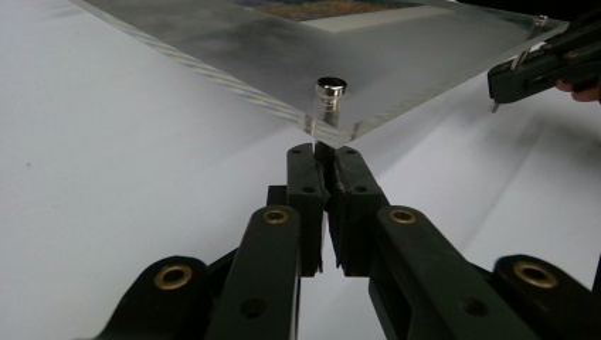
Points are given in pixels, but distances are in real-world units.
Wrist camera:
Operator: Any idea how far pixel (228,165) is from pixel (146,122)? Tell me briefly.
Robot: Straight-line distance, pixel (228,165) to pixel (146,122): 6.5 cm.
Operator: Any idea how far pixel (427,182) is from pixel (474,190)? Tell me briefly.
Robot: Straight-line distance, pixel (427,182) to pixel (474,190): 3.6 cm.
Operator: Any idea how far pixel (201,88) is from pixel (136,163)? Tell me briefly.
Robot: Straight-line distance, pixel (201,88) to pixel (136,163): 8.3 cm.
